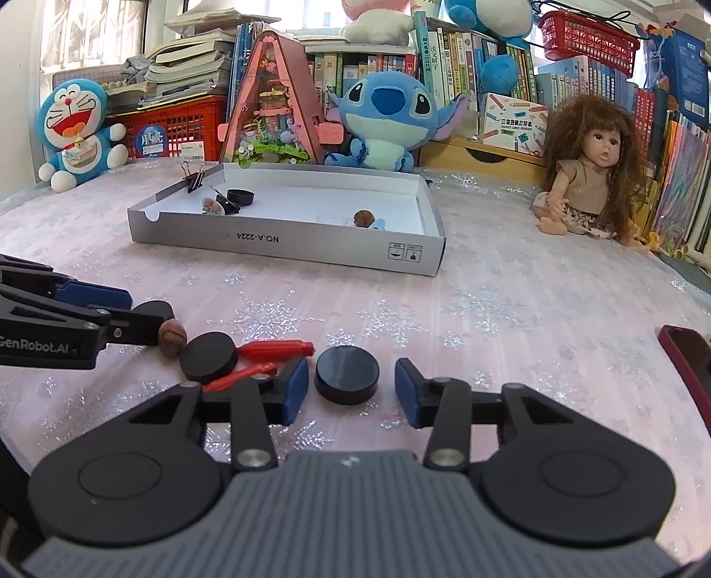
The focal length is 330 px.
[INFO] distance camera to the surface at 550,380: 6.9 in
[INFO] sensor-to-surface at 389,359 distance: 7.5 in
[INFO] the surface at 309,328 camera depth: 8.2 in
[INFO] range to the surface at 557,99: 17.6 in
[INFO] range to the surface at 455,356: 7.7 in
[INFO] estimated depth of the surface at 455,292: 10.0 in
